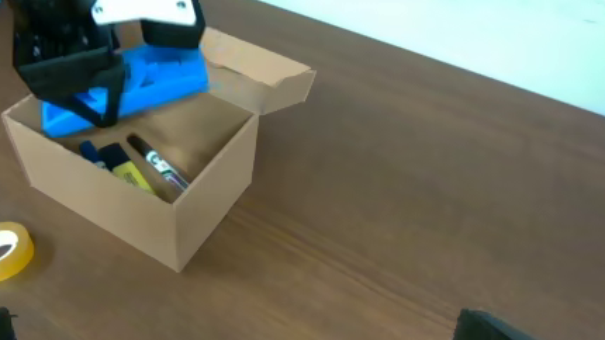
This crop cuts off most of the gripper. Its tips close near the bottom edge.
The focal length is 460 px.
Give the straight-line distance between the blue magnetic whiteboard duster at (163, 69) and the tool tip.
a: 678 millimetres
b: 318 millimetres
b
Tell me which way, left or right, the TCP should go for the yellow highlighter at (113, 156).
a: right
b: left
b
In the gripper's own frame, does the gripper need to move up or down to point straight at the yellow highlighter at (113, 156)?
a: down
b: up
a
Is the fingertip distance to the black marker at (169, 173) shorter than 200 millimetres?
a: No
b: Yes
a
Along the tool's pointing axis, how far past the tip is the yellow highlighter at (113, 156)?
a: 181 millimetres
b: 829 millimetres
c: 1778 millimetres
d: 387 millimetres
d
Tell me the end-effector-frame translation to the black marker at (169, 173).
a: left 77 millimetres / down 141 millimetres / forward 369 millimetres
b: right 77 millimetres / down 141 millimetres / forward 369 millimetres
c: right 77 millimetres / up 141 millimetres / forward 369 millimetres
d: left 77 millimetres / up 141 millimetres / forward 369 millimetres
a
